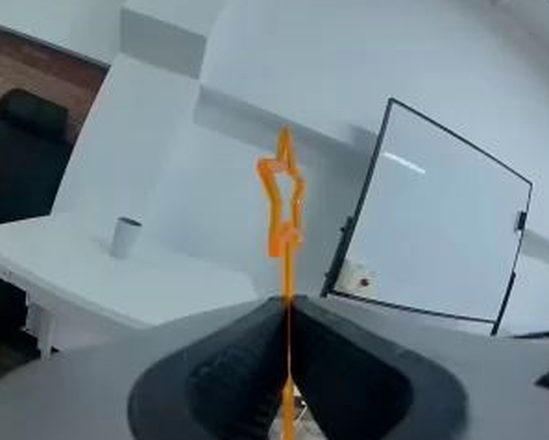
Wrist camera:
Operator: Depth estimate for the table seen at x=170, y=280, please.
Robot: That's 0.860 m.
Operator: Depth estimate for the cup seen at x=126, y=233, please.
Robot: That's 0.803 m.
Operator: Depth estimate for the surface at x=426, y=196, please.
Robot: That's 1.193 m.
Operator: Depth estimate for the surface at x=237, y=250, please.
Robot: That's 1.380 m.
